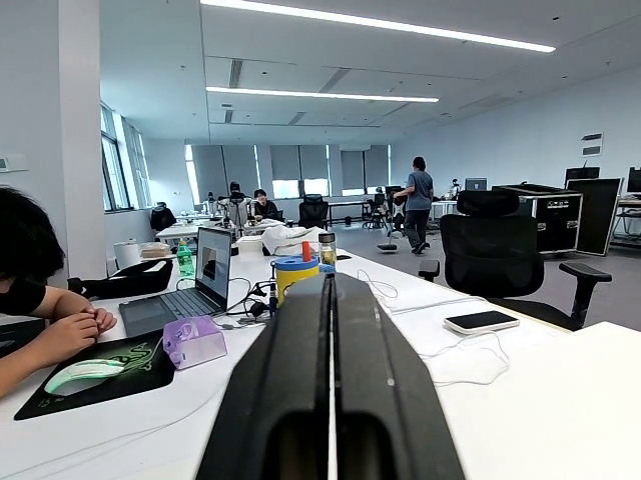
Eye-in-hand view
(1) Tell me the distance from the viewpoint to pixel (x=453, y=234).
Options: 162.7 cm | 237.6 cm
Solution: 162.7 cm
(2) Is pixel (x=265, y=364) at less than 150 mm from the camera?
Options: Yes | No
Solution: Yes
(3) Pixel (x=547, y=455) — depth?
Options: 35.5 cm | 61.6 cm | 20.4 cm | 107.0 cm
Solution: 35.5 cm
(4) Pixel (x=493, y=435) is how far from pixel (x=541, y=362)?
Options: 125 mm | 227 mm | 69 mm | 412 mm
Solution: 227 mm
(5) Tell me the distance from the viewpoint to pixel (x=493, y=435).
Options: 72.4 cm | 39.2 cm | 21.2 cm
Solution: 39.2 cm
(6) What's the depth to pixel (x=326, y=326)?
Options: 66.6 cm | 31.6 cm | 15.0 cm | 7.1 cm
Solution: 7.1 cm
